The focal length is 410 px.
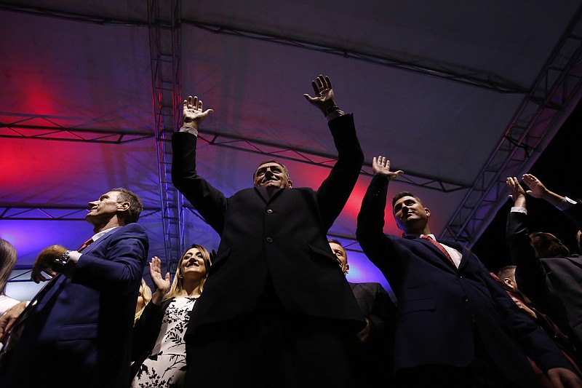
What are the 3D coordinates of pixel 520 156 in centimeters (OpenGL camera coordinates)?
(336, 54, -596)

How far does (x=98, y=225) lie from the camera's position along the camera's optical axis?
253 centimetres

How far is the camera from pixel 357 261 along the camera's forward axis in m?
8.73

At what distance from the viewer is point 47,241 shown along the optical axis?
889 cm

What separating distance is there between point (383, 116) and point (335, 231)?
3.02 m

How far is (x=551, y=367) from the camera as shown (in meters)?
1.68

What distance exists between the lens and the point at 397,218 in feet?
8.25

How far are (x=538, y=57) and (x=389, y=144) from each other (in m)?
2.20

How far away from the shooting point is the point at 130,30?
5.26 meters

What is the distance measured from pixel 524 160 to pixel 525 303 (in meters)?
3.62

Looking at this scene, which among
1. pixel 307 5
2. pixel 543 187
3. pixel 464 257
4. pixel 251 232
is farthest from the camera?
pixel 307 5

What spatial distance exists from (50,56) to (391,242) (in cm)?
537

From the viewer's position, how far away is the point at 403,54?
17.6ft

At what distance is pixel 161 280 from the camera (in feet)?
9.17

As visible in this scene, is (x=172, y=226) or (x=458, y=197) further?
(x=172, y=226)

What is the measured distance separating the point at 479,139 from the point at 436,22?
197cm

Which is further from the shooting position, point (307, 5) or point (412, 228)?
point (307, 5)

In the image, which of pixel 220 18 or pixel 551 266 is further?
pixel 220 18

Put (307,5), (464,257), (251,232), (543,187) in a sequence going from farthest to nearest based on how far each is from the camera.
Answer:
1. (307,5)
2. (543,187)
3. (464,257)
4. (251,232)

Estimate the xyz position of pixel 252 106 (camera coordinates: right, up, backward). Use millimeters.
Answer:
(-593, 1329, -6207)

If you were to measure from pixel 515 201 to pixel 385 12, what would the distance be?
3.34m

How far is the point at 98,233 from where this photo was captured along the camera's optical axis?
2441 mm

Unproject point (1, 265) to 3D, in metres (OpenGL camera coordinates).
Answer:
(-1.82, -0.45, -2.56)
